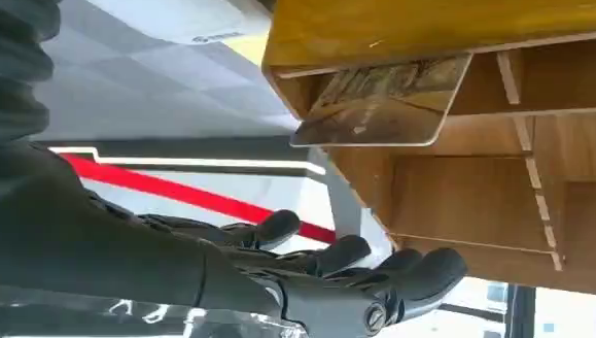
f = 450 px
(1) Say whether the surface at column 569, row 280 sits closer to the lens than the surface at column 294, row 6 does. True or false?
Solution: false
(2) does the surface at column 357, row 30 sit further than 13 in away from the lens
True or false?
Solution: false
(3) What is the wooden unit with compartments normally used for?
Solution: Storing or displaying things
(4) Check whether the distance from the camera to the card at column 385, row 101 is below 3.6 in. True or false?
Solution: false
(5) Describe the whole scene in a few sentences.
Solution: A black robotic hand reaches in from the left, its fingers pointing toward a wooden unit with compartments. A flat, rounded-corner item with a brownish picture on it sticks out of the unit. Behind them are a grey surface, a red stripe and a bright area that looks like windows.
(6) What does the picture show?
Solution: A black robotic hand is near a wooden shelf-like unit that has a flat, picture-printed item sticking out of it.
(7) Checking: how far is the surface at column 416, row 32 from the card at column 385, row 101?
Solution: Straight-line distance, the surface at column 416, row 32 to the card at column 385, row 101: 1 in.
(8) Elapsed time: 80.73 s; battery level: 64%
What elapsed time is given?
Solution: 80.73 s
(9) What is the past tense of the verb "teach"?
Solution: Taught
